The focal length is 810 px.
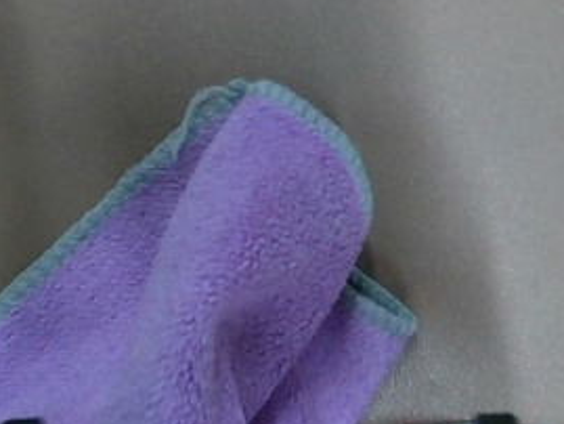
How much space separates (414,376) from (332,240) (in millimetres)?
53

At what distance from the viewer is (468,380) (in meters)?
0.212

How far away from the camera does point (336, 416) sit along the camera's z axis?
20.2 cm

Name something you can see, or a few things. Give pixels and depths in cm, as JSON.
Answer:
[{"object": "towel", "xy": [231, 324], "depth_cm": 16.2}]

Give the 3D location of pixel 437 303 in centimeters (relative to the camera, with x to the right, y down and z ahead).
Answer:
(4.0, 2.3, 21.1)

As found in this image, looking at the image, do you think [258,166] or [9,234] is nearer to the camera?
[258,166]

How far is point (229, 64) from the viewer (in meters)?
0.206

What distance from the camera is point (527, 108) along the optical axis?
0.206 metres

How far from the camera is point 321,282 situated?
0.592 feet

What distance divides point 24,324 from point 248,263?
0.238 ft

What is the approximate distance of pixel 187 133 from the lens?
0.677 feet

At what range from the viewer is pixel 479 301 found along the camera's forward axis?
211 millimetres

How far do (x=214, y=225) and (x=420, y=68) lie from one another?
7.4 cm

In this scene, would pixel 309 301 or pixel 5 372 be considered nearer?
pixel 309 301

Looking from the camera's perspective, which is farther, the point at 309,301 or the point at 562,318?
the point at 562,318

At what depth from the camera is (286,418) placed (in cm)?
19.2

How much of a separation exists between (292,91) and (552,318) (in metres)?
0.089

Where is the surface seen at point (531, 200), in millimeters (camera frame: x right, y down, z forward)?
(65, -3, 208)
